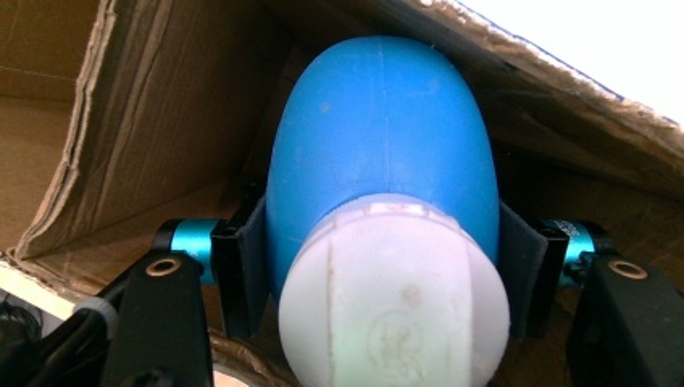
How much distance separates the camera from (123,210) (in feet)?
0.38

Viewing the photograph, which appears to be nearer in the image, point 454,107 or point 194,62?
point 454,107

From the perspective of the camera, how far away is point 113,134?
92mm

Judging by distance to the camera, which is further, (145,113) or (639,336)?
(145,113)

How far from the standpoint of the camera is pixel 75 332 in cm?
6.0

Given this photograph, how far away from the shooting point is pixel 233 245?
0.249ft

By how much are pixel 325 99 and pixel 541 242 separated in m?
0.06

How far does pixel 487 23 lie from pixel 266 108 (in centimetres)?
19.1

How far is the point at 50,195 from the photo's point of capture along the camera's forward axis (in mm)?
81

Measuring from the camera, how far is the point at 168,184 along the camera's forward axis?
0.464 feet

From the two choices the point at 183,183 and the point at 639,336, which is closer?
the point at 639,336

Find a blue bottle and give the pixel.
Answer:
[384, 152]

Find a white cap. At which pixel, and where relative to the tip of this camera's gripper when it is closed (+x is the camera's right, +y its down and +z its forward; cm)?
[394, 294], offset (-0.2, 0.8, -6.1)

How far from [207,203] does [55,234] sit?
8.7cm

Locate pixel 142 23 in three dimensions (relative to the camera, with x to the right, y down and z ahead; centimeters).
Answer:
(-4.9, -4.2, 8.5)

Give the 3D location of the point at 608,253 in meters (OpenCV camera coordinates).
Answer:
(0.060, 0.014, 0.078)

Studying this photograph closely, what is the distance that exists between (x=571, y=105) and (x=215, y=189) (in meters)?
0.17

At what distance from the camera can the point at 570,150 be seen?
11.5 centimetres

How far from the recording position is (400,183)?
2.90 inches
